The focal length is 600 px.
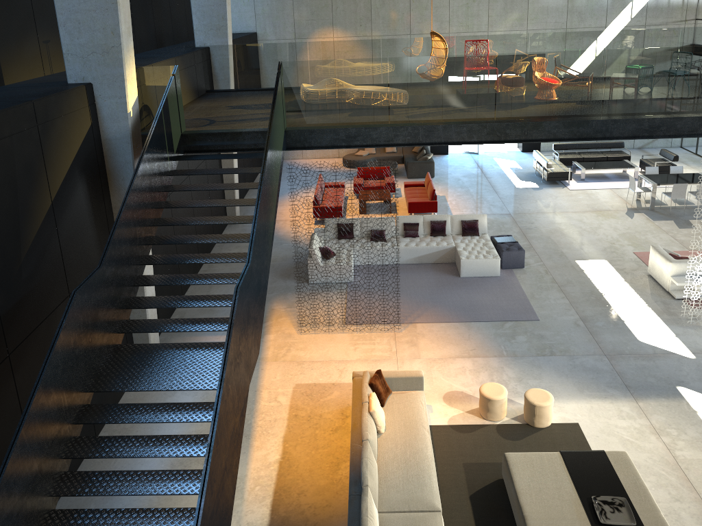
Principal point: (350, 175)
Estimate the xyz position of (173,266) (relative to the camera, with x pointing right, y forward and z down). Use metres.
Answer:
(-3.56, 12.05, 1.82)

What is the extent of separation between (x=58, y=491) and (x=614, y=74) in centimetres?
1191

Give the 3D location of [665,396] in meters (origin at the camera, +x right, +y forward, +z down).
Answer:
(4.69, 8.98, 3.31)

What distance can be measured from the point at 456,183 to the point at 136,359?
14.0 m

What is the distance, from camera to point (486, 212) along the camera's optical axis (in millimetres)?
16828

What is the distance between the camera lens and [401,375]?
344 inches

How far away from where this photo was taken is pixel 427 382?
9532mm

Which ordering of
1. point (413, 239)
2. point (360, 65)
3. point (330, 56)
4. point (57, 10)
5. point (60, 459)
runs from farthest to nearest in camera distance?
point (330, 56)
point (360, 65)
point (413, 239)
point (57, 10)
point (60, 459)

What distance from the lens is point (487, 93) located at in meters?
14.0

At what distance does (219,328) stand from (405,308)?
17.3 feet

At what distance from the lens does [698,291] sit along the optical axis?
38.3 ft

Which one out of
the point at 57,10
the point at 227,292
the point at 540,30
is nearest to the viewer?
the point at 57,10

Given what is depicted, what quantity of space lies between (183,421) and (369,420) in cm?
254

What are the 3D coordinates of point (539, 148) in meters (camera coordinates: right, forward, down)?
(7.18, 22.96, -1.03)

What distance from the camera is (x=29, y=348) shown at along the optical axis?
6970 millimetres

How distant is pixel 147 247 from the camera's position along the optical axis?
27.4 ft

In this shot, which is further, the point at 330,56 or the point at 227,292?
the point at 330,56

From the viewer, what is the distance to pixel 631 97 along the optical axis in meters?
12.0

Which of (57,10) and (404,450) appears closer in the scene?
(404,450)

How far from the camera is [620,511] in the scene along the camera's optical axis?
6.52 meters

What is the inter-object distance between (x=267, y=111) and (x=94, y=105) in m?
3.80

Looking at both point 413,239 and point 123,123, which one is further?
point 413,239

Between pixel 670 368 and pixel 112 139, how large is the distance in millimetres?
9444
